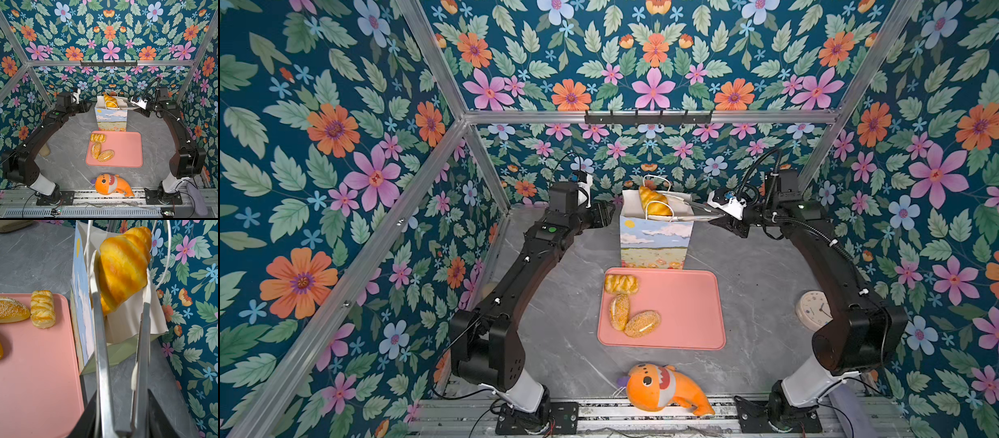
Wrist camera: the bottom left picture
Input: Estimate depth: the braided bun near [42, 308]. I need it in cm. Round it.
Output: 35cm
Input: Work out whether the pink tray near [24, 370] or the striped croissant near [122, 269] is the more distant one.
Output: the pink tray
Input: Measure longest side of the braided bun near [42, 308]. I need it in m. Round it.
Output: 0.11m
